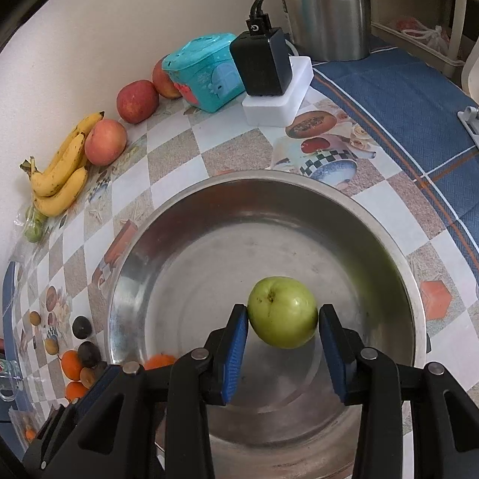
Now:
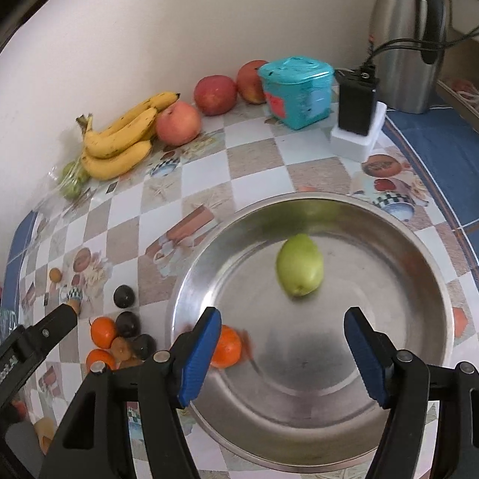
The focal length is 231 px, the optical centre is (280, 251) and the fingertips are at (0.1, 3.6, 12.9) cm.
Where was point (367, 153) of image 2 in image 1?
[290, 113]
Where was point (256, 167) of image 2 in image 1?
[173, 164]
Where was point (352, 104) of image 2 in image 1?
[250, 64]
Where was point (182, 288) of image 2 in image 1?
[111, 312]
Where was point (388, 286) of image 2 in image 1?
[327, 270]
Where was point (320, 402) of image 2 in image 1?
[276, 417]
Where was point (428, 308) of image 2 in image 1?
[385, 292]
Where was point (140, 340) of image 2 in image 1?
[98, 368]
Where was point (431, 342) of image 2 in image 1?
[396, 336]
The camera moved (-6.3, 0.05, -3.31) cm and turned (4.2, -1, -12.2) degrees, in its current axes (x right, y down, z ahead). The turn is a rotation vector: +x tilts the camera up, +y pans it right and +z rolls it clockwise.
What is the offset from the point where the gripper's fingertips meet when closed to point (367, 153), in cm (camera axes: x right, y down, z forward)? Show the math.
Match in image 1: (290, 113)
Lens distortion: too large to triangulate
Depth ≈ 23.9 cm
Right of the camera ≈ 10.2 cm
Down from the camera ≈ -11.5 cm
From the fingertips = (right, down, depth) - fingertips = (10.2, -11.5, 23.9) - (0.1, 3.6, 12.9) = (10.1, -15.1, 11.0) cm
Between the fingers? no
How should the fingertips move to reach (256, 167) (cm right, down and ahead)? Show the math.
Match in image 1: (173, 164)
Lens distortion: too large to triangulate
Depth ≈ 26.1 cm
Right of the camera ≈ -2.8 cm
Down from the camera ≈ -10.1 cm
From the fingertips = (right, down, depth) - fingertips = (-2.8, -10.1, 26.1) - (0.1, 3.6, 12.9) = (-2.9, -13.7, 13.2) cm
Between the fingers? no
